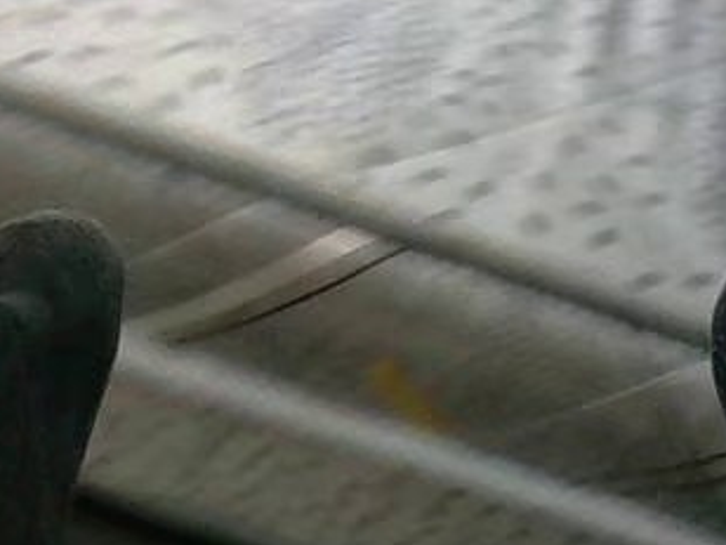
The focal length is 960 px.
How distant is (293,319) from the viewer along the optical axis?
29.8cm

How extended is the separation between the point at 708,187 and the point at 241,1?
17.6 centimetres

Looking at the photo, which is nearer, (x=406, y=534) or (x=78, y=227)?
(x=78, y=227)

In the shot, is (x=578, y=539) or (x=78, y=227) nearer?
(x=78, y=227)

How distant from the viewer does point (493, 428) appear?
305mm

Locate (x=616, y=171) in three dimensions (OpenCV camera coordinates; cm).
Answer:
(8.6, -3.5, 32.1)

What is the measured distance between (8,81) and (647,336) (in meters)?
0.21

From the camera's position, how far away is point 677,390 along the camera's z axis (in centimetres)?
28.9

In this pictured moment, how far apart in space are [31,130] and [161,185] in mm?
44

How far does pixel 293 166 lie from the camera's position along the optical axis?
29.7 cm

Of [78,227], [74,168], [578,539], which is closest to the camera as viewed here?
[78,227]

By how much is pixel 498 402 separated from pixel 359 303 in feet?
0.18

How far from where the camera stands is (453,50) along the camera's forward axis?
0.34 metres

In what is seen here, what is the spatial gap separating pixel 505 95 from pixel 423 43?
36 millimetres

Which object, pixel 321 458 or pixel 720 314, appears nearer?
pixel 720 314

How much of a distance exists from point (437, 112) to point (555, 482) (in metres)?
0.13

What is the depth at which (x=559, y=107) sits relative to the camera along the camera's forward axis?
1.094ft

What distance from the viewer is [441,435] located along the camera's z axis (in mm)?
312

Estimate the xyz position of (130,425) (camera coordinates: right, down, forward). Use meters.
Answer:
(-0.088, 0.058, 0.364)

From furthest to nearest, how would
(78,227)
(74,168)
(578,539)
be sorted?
1. (578,539)
2. (74,168)
3. (78,227)

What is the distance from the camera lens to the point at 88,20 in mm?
319

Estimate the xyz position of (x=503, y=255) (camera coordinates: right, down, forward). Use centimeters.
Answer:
(4.3, -0.5, 29.2)

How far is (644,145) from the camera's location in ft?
1.08
